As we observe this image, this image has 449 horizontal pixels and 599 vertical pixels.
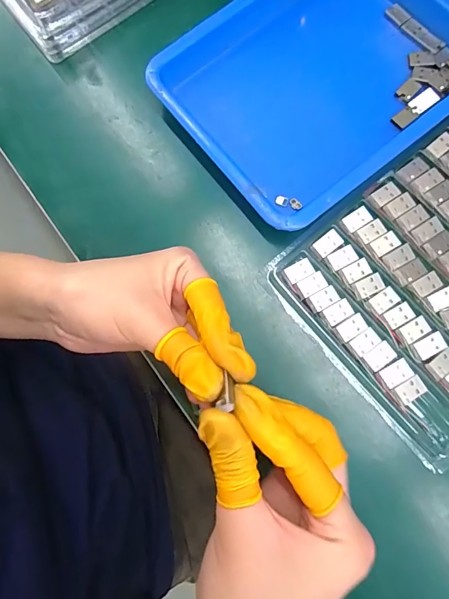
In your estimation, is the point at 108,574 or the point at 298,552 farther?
the point at 108,574

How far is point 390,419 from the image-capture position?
257 mm

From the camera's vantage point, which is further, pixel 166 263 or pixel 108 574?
pixel 108 574

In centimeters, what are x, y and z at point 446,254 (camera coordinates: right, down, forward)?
(14.9, -3.0, 26.4)

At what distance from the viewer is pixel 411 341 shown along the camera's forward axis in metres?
0.26

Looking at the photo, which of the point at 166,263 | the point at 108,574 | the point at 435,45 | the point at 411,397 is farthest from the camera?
the point at 108,574

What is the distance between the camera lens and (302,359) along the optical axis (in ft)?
0.89

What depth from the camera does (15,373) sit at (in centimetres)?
35.0

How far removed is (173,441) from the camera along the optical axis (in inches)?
17.62

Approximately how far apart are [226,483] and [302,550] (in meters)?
0.04

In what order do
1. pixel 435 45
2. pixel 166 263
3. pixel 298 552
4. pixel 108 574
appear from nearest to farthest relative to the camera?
1. pixel 298 552
2. pixel 166 263
3. pixel 435 45
4. pixel 108 574

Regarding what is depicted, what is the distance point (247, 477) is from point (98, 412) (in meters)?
0.23

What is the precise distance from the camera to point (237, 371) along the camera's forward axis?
18.3 cm

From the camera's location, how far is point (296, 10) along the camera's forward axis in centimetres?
30.8

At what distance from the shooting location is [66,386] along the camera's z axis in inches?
14.38

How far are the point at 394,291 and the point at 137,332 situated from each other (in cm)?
17.0

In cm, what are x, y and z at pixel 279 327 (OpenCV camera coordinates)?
(3.8, 1.8, 27.5)

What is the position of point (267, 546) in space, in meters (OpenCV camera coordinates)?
(0.018, 0.101, 0.173)

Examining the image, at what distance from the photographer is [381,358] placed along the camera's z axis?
0.845 feet

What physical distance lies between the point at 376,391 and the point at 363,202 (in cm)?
12.6

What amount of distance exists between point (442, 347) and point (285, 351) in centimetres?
9.8

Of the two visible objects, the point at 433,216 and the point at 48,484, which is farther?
the point at 48,484

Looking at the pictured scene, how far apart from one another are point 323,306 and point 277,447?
4.50 inches
